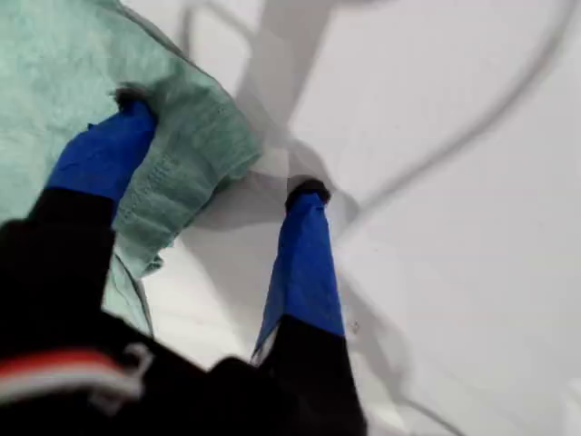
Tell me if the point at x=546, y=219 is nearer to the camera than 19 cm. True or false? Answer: true
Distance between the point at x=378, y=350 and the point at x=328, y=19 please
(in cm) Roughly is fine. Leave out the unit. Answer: 14
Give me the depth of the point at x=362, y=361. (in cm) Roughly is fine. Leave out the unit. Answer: 20
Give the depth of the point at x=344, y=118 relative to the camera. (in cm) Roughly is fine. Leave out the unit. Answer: 16
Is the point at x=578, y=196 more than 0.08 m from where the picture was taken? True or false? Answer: true
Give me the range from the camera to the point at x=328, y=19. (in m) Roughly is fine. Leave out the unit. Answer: 0.14
